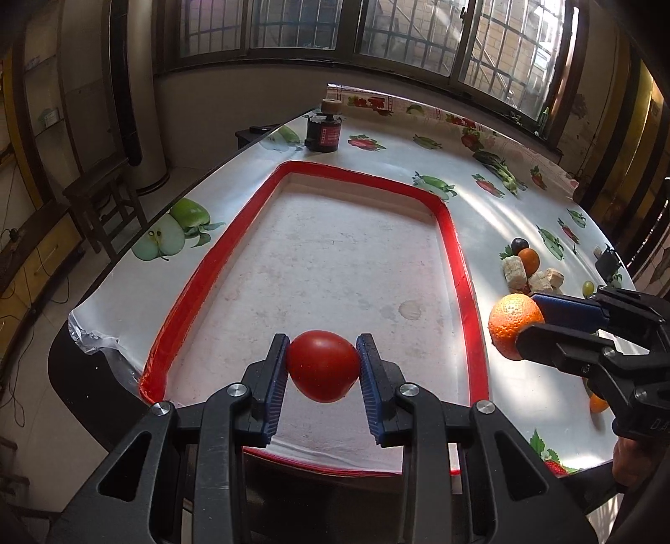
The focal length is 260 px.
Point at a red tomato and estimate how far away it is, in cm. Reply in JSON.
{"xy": [323, 365], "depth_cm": 10.0}
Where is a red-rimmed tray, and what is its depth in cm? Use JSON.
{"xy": [457, 255], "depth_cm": 22.7}
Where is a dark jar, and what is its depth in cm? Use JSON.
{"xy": [323, 132], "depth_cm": 37.8}
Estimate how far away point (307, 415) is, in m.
0.14
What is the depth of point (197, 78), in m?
1.20
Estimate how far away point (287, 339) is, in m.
0.12
